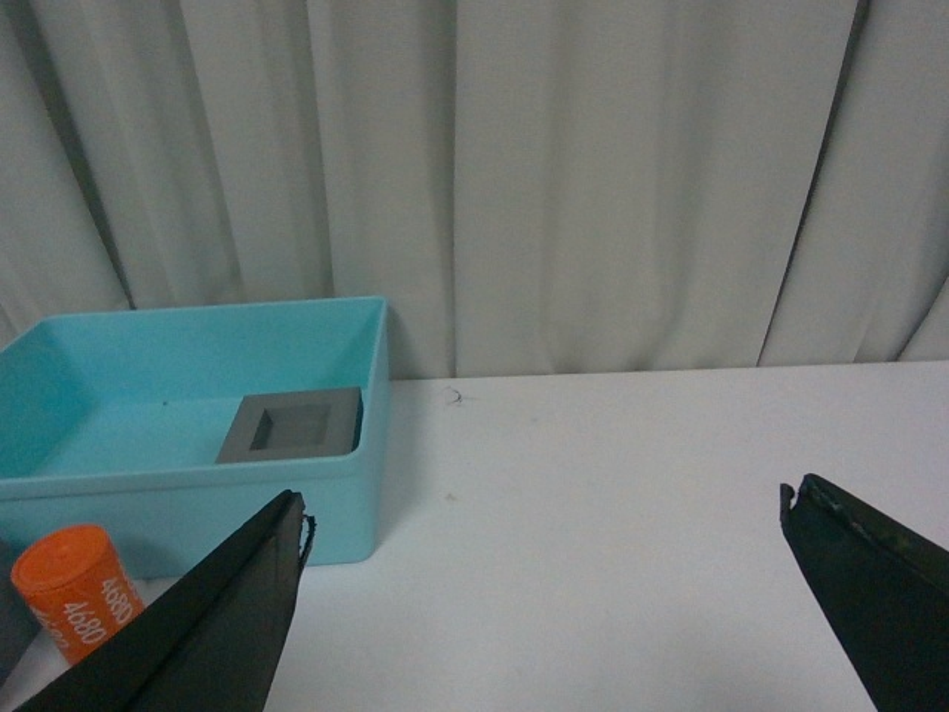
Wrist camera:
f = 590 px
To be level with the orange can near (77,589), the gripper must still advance 5.2 in.
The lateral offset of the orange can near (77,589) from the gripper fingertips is 8.7 in left.
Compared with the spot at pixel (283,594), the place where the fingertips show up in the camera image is higher.
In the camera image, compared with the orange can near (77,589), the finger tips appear higher.
